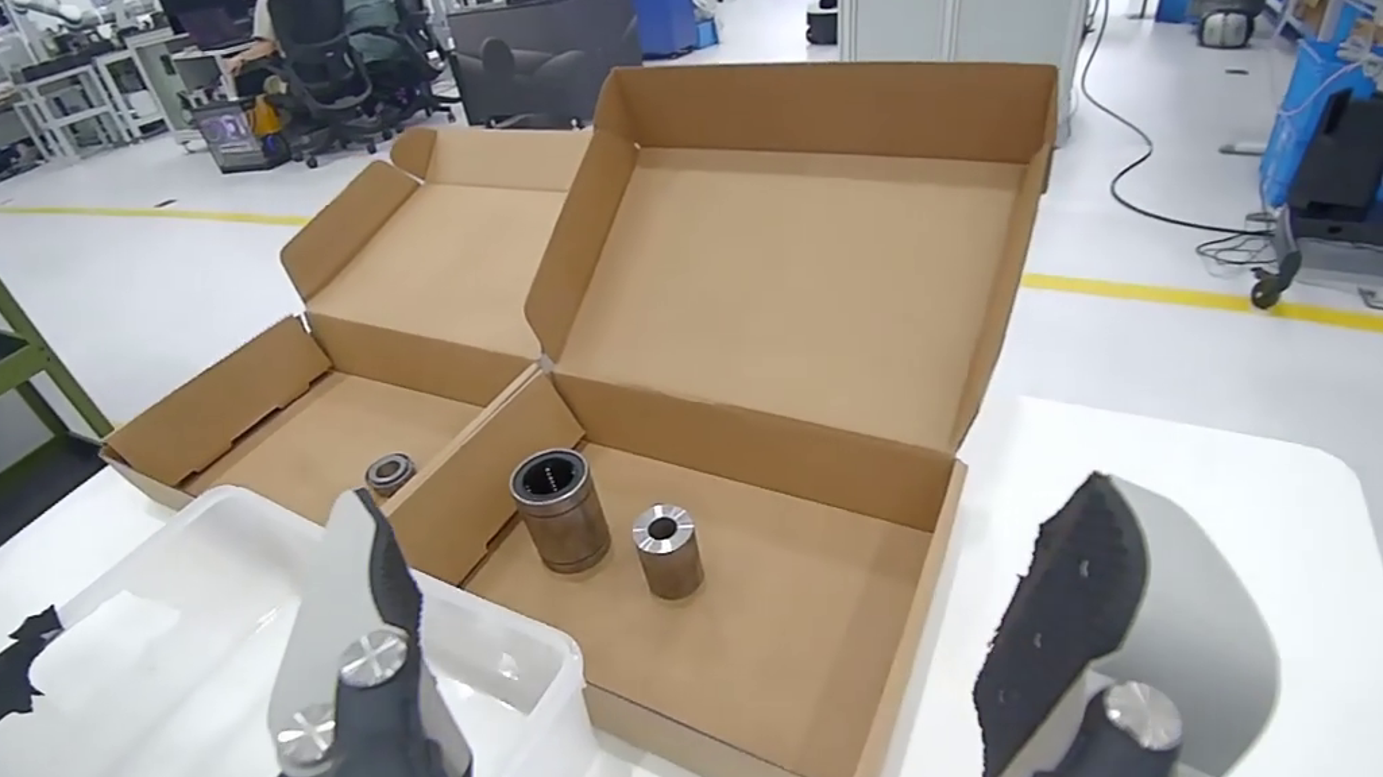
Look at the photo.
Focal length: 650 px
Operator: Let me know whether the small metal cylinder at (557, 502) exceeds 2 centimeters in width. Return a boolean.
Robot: true
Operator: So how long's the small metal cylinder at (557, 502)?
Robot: The longest visible dimension of the small metal cylinder at (557, 502) is 8.4 centimeters.
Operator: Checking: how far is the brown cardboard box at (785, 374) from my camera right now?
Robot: The image puts the brown cardboard box at (785, 374) at a depth of 44.0 centimeters.
